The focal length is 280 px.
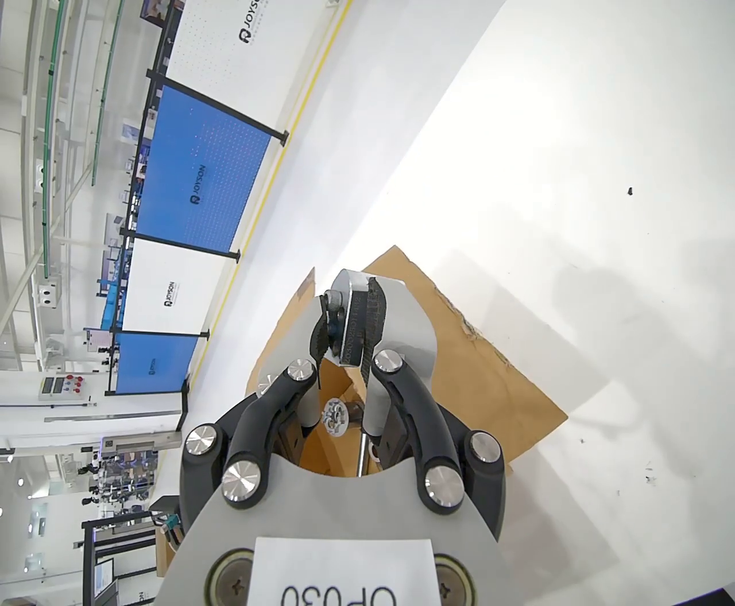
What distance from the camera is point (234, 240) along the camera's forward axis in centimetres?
315.0

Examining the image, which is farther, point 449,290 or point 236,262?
point 236,262

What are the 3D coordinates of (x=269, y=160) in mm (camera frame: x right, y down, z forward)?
(-838, -1306, 2744)

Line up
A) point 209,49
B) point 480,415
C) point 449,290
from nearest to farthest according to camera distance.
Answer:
1. point 480,415
2. point 449,290
3. point 209,49

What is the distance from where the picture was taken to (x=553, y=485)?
0.252m

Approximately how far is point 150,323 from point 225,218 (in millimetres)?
1742

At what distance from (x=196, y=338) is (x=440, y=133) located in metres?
4.192

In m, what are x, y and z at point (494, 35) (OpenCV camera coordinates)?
(0.210, -0.377, 0.374)

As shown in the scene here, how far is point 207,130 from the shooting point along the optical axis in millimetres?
2360

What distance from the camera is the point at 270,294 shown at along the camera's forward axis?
8.214 ft

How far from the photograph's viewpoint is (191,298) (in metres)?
3.421

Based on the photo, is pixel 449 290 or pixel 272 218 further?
pixel 272 218

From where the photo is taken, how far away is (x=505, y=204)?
1.096 ft

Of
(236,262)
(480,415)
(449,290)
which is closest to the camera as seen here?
(480,415)

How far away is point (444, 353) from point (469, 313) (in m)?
0.124

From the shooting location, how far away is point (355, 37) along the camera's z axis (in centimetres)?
189.7

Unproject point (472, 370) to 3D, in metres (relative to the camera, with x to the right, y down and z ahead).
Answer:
(0.101, 0.068, 0.231)

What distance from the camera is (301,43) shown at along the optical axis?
7.201 feet

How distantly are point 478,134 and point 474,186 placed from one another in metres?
0.078

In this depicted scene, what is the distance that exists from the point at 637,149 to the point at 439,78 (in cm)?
140.9

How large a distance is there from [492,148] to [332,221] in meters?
1.593

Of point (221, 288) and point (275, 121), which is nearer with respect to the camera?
point (275, 121)

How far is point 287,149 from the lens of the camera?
260.0 cm
